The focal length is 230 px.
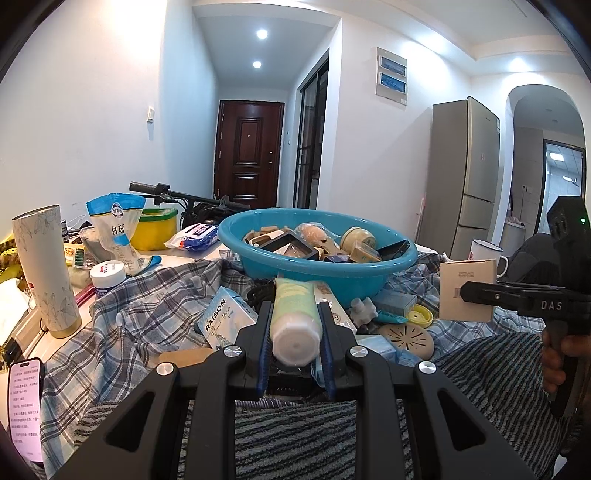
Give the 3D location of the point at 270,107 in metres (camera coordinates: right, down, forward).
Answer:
(-0.441, -2.584, 3.551)

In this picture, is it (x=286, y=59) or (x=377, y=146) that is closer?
(x=377, y=146)

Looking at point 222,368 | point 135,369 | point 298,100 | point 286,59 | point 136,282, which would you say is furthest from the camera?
point 298,100

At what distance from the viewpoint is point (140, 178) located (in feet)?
3.45

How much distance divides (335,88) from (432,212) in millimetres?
1317

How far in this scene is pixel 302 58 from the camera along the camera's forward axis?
215.8 centimetres

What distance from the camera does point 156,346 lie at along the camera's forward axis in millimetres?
194

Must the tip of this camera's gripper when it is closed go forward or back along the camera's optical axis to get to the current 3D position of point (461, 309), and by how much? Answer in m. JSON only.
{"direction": "forward", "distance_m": 0.036}

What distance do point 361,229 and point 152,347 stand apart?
420 millimetres

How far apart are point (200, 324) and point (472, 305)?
28.1 cm

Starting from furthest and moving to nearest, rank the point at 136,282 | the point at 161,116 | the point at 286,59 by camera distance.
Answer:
1. the point at 286,59
2. the point at 161,116
3. the point at 136,282

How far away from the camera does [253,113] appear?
353.6 centimetres

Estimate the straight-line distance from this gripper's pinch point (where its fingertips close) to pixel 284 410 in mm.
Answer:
86

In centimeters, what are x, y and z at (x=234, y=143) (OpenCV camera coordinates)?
(-108.2, -191.0, 368.6)

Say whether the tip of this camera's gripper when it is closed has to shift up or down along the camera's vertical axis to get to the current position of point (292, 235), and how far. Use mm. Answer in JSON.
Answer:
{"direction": "up", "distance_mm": 56}

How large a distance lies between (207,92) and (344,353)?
3.26 metres

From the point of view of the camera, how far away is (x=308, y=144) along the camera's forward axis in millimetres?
2570

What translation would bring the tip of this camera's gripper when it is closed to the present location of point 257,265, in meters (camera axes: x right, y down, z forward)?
(-0.050, -0.013, 0.172)

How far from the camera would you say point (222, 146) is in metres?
3.65

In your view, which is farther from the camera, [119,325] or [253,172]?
[253,172]

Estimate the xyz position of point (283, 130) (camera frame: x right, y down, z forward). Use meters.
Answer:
(-0.204, -2.145, 3.705)

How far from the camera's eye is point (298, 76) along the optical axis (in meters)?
2.70

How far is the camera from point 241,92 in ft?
10.88

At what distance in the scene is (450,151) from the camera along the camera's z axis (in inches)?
55.65

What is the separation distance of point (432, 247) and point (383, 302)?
1.77 meters

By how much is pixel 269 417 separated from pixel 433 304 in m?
0.32

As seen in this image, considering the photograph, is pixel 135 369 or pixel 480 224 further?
pixel 480 224
